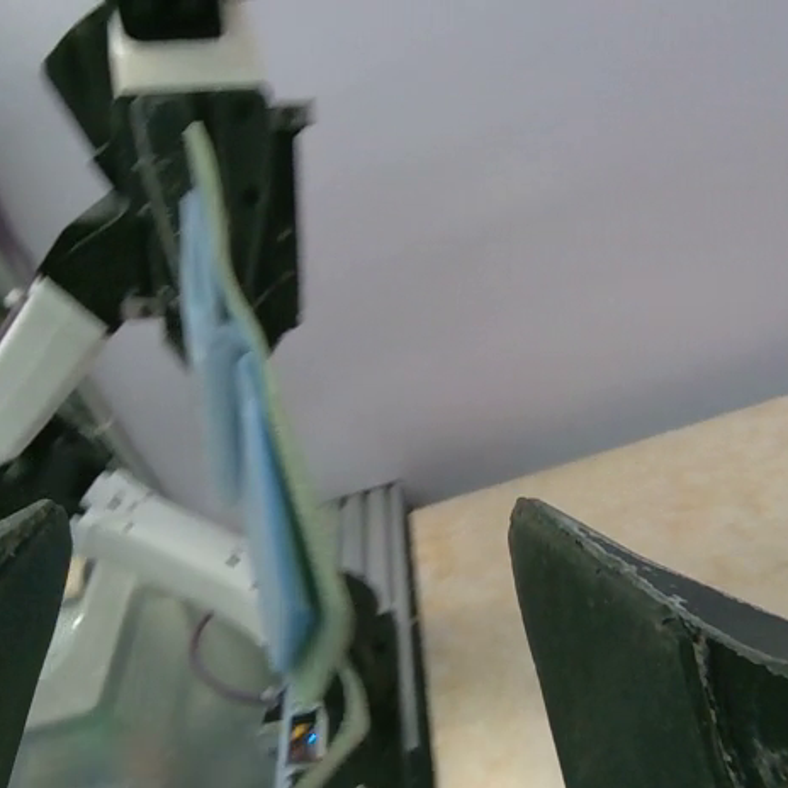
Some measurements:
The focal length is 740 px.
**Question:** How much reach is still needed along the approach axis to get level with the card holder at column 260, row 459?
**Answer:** 3.3 centimetres

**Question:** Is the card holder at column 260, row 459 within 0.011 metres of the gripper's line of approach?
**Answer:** No

